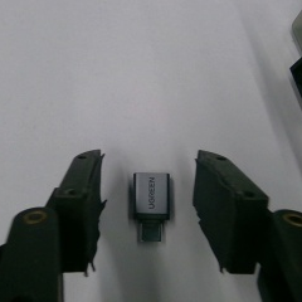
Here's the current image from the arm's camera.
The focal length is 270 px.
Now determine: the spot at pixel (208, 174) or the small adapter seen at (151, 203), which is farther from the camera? small adapter seen at (151, 203)
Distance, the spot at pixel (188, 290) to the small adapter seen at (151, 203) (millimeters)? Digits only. 36
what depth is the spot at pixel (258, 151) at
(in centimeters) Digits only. 12.2
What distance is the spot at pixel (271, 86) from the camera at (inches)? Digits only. 5.1
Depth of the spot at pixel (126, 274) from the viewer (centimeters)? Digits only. 10.6
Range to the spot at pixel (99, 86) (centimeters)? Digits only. 12.8
